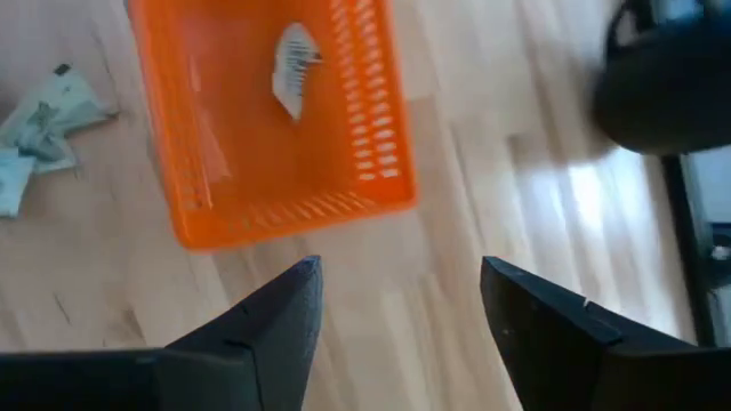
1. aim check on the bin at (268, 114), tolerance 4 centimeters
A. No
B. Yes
A
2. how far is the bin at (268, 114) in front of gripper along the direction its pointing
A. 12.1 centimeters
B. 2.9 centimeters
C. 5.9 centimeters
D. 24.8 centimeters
A
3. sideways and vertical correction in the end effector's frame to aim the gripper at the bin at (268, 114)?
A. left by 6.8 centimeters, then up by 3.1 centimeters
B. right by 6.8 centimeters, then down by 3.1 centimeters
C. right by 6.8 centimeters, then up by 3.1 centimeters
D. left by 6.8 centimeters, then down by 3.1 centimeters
A
